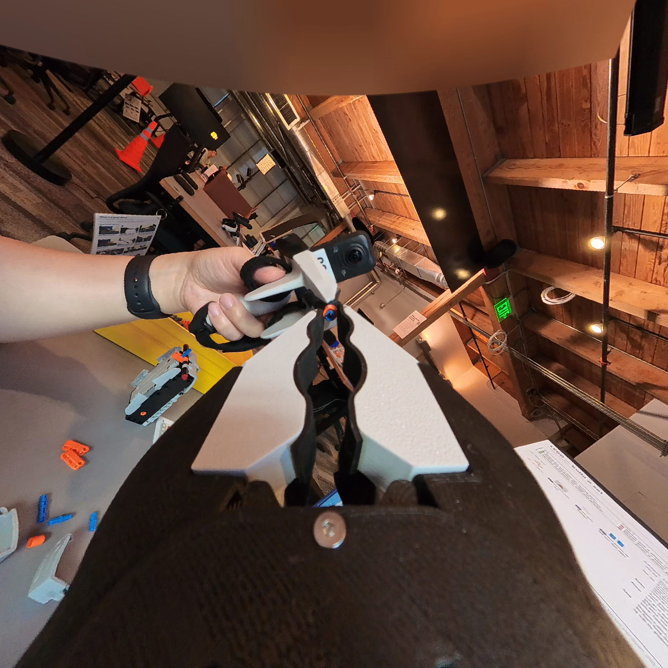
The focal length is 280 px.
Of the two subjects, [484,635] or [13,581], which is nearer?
[484,635]

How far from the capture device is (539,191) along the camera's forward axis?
293.0 cm

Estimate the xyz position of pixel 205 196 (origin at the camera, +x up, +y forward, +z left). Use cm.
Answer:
(111.1, 225.7, 103.8)

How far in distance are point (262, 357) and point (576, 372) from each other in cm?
610.1

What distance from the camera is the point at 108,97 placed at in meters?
1.977

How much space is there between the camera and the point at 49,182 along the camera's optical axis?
80.83 inches

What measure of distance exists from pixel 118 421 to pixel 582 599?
491 mm

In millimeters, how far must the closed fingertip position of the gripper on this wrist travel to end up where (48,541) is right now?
340

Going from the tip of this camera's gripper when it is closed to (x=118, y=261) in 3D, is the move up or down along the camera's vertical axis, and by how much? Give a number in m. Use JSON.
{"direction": "up", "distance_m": 0.056}

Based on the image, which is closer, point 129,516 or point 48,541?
point 129,516

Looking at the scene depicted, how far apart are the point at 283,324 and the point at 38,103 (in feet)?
14.840

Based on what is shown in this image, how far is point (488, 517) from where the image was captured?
0.181 ft

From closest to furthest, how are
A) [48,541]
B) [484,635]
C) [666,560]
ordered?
[484,635] < [48,541] < [666,560]

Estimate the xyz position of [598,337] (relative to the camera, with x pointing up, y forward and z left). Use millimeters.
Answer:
(-43, 3656, -3447)

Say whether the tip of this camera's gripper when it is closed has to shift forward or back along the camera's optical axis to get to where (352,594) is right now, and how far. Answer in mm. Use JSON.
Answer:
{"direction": "back", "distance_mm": 110}

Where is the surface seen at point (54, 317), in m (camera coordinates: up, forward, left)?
(0.015, 0.249, 0.248)

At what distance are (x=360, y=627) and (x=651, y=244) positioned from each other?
3685mm

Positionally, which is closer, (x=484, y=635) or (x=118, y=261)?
(x=484, y=635)

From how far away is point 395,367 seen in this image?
3.70 inches

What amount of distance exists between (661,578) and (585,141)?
3.138 m

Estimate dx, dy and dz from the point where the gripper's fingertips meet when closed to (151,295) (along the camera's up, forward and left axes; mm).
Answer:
(22, 101, 164)

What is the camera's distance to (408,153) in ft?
8.937

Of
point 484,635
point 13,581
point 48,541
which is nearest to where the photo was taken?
point 484,635

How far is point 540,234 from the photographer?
3.301 m

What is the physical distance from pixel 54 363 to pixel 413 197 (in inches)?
125.96

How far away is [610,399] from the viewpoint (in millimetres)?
4244

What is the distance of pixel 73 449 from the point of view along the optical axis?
1.031ft
